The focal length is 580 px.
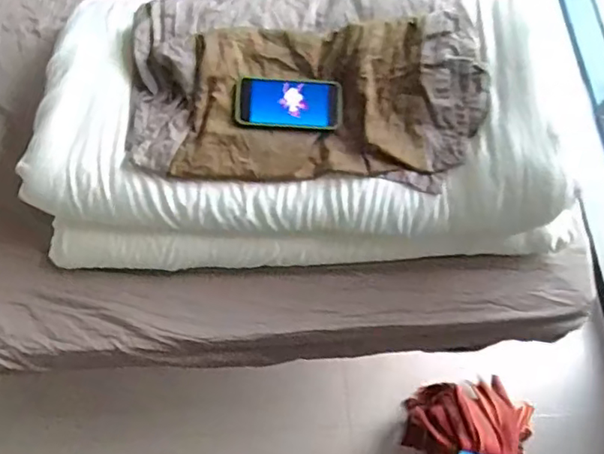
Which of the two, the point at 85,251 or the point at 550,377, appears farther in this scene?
the point at 550,377

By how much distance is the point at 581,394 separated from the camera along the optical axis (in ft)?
4.949

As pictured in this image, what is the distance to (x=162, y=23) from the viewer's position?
93.5 cm

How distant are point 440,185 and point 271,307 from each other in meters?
0.379

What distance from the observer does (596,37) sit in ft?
5.327

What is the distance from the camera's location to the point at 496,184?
0.889m

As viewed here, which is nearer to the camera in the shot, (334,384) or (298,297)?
(298,297)

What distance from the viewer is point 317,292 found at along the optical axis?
1.074m

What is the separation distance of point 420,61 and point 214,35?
1.063ft

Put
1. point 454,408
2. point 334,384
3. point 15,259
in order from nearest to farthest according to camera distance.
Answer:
1. point 15,259
2. point 454,408
3. point 334,384

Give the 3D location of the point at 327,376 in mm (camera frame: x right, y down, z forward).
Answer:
(66, 389, 1519)

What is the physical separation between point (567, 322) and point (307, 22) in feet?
2.305

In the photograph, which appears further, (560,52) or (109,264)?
(560,52)

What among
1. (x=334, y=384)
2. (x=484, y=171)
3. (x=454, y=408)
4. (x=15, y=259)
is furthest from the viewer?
(x=334, y=384)

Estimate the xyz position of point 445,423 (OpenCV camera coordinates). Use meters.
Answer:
(0.323, 0.444, 1.331)

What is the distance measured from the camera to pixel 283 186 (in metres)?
0.913

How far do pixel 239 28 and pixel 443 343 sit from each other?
672 millimetres

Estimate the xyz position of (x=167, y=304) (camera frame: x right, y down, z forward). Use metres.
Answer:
(-0.238, 0.138, 1.014)

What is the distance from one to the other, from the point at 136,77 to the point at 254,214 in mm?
299

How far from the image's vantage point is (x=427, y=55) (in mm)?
901

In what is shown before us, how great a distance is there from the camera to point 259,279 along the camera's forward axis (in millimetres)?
1048

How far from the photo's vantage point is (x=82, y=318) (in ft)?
3.242

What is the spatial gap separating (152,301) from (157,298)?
0.034 ft
